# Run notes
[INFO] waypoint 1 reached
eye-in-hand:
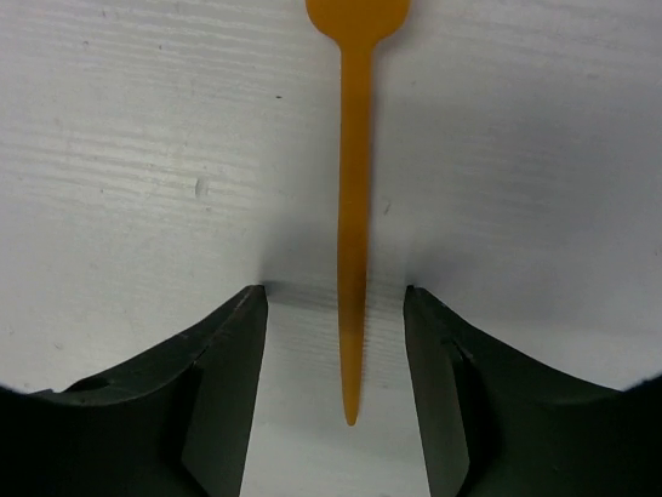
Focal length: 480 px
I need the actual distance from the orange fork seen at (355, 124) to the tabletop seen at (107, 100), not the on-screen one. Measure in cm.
About 7cm.
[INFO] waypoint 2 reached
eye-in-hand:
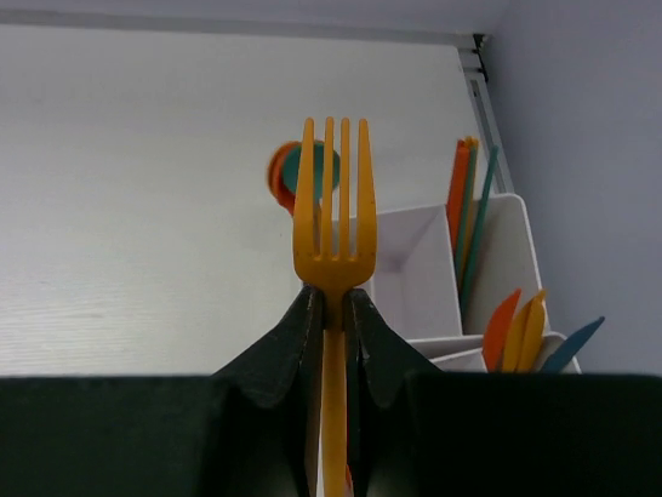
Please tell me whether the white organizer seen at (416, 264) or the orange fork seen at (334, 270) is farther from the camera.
The white organizer.
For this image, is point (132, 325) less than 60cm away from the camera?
Yes.
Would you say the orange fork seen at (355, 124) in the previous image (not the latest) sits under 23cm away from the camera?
Yes.
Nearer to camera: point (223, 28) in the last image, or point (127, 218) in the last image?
Point (127, 218) in the last image.
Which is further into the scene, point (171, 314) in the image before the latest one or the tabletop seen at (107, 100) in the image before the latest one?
Point (171, 314) in the image before the latest one.
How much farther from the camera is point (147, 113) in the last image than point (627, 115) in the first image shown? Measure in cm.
33cm.
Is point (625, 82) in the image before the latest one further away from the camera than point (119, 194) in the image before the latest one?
No.
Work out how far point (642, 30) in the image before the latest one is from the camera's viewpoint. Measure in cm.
About 11cm.
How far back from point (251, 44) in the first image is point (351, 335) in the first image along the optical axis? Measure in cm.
About 4cm.
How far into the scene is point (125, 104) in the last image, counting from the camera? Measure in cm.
About 45cm.
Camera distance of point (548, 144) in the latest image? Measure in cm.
About 48cm.
